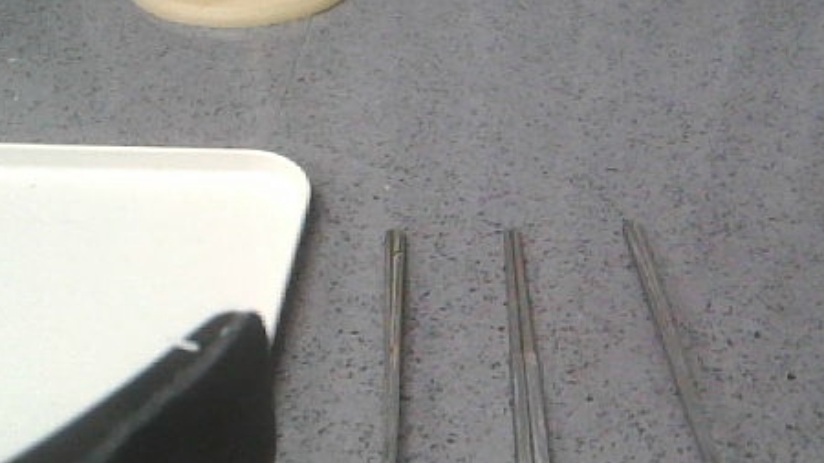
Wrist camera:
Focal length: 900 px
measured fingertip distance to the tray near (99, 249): 13 in
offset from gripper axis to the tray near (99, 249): 8 in to the left, 5 in down
